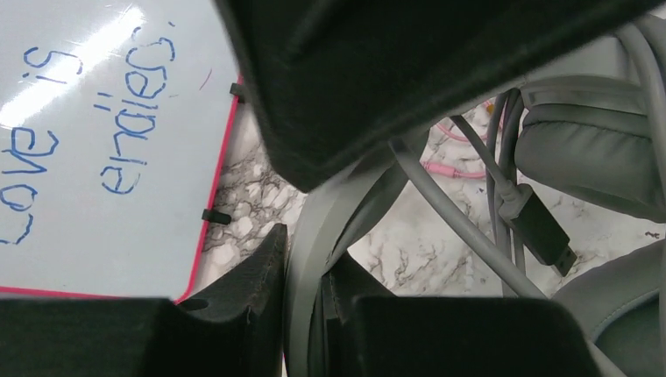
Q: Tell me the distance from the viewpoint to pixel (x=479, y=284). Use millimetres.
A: It's about 357 millimetres away.
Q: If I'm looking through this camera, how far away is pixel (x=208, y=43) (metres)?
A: Somewhere near 0.432 metres.
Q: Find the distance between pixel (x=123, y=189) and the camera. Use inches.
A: Estimated at 15.9 inches.
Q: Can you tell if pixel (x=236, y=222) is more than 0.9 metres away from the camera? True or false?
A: False
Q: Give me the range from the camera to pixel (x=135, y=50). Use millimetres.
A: 400 millimetres, roughly.
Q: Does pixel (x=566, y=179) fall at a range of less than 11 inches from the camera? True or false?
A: True
